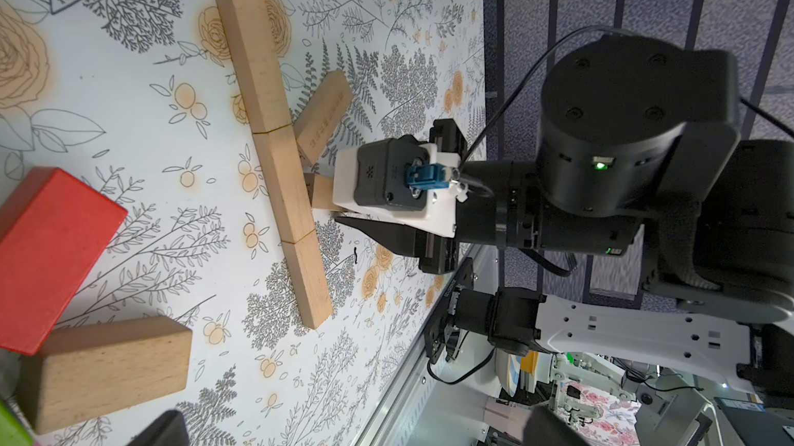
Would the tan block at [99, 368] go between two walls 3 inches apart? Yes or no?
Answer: Yes.
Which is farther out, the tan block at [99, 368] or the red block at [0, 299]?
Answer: The tan block.
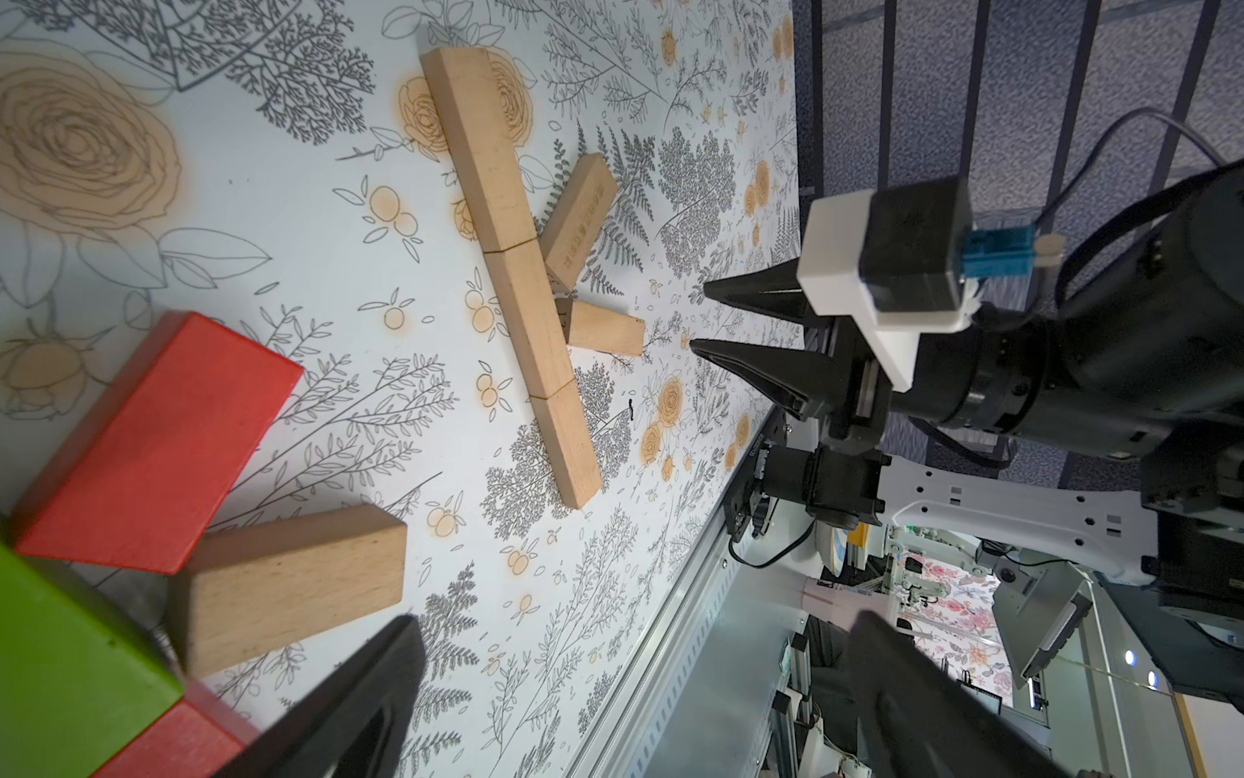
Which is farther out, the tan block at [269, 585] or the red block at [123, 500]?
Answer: The tan block.
